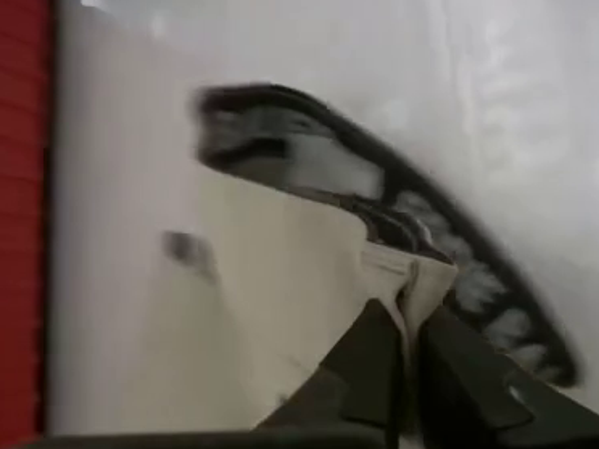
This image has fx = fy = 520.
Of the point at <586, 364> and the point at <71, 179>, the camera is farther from the point at <71, 179>.
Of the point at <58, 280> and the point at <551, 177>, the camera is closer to the point at <551, 177>.
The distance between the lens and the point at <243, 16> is 16in.
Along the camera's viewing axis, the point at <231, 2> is 16in out.
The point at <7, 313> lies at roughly 18in from the camera.
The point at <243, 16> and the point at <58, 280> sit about 11in from each other.
